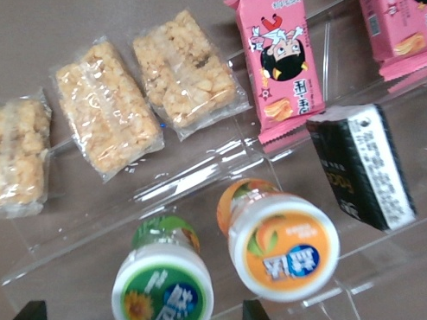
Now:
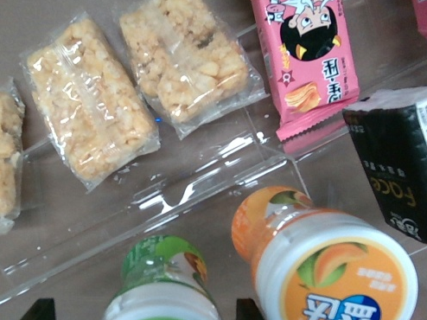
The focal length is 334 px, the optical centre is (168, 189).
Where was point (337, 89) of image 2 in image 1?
[305, 103]
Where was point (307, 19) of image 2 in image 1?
[281, 48]
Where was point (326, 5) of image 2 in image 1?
[296, 38]
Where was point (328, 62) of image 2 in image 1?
[298, 82]
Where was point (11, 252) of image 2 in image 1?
[35, 234]
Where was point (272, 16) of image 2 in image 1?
[254, 45]
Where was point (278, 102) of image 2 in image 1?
[259, 113]
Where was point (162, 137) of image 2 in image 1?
[165, 139]
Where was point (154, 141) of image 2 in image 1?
[159, 142]
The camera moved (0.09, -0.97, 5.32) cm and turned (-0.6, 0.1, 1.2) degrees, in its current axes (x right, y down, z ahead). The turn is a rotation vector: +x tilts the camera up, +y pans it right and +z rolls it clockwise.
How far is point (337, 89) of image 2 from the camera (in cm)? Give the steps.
Match in image 1: (305, 103)
Lens distortion: small
Without the rotation = (305, 103) rotated by (0.6, -0.1, -1.2) degrees = (303, 96)
Disparity in x = 303 - 337 = -34 px
Pixels from centre = 303 - 168 = 135 px
Depth = (focal length · move right - pixels from centre · move ahead) / disparity = (334 · 0.09 - 135 · 5.32) / (-34) = (30.06 - 718.2) / (-34) = -688.14 / (-34) = 20.2 cm
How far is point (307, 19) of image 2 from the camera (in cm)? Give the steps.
Match in image 1: (281, 48)
Lens distortion: small
Without the rotation = (281, 48) rotated by (0.6, -0.1, -1.2) degrees = (278, 42)
Disparity in x = 278 - 307 = -29 px
Pixels from centre = 278 - 168 = 110 px
Depth = (focal length · move right - pixels from centre · move ahead) / disparity = (334 · 0.09 - 110 · 5.32) / (-29) = (30.06 - 585.2) / (-29) = -555.14 / (-29) = 19.1 cm
